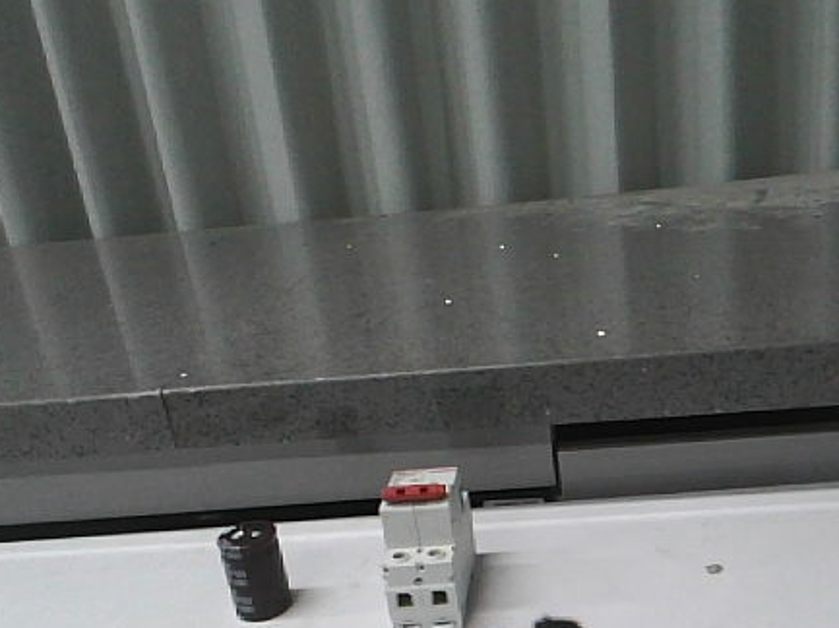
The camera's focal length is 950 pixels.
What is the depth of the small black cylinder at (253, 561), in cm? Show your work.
Physical size ≈ 5.2 cm
Edges: (243, 523), (268, 619)
Size in pixels = sqrt((268 - 243)^2 + (619 - 523)^2) = 99 px
Depth = focal length * physical size / size in pixels = 950 * 5.2 / 99 = 49.9 cm
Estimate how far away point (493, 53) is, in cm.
101.6
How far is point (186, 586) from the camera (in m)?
0.552
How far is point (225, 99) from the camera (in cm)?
106.9
